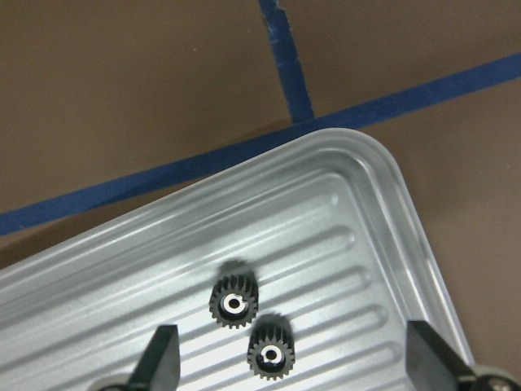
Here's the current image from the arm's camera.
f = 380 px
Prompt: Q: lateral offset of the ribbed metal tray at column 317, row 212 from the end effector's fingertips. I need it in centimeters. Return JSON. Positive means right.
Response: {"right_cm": 1.3}

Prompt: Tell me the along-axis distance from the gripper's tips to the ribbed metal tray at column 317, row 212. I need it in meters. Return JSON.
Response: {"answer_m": 0.014}

